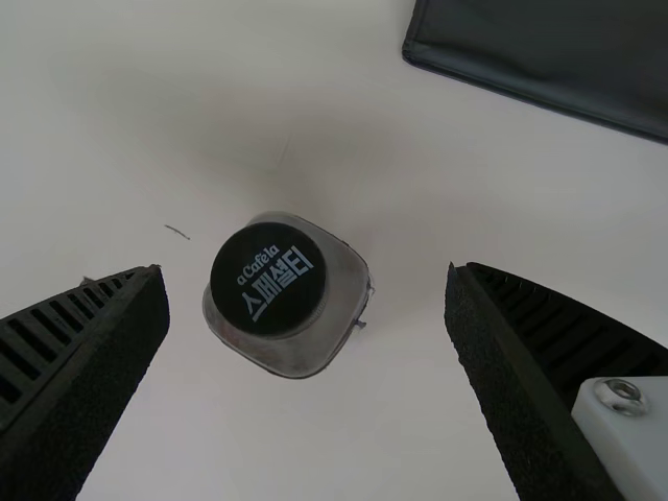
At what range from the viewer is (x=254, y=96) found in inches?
12.99

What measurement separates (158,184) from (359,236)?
0.524 feet

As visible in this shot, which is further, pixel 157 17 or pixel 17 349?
pixel 157 17

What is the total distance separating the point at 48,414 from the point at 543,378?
3.23 inches

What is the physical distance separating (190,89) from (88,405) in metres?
0.310

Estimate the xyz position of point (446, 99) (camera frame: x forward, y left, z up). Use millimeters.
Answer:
(330, -90, 121)

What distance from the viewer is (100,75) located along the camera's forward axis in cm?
33.4

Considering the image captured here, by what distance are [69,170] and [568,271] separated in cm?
38.7

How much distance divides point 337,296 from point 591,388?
0.352 ft

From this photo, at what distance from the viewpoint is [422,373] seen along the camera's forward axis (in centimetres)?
28.5

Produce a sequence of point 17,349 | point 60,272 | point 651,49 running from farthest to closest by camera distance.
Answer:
point 60,272 → point 651,49 → point 17,349

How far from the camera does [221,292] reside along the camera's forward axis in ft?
0.441

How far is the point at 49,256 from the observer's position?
30.2 centimetres

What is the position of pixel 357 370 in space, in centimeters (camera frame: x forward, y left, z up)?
(28.5, -1.6, -8.3)

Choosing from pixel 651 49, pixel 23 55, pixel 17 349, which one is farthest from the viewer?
pixel 23 55

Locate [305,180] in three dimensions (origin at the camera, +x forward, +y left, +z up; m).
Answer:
(0.315, 0.023, 0.054)

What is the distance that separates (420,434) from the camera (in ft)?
0.906

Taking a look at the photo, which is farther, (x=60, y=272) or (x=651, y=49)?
(x=60, y=272)

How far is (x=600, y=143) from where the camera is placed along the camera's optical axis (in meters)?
0.322

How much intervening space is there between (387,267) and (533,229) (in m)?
0.115

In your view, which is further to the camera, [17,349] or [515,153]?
[515,153]

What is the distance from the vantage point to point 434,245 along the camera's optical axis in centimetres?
30.4

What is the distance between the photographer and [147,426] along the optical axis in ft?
0.909
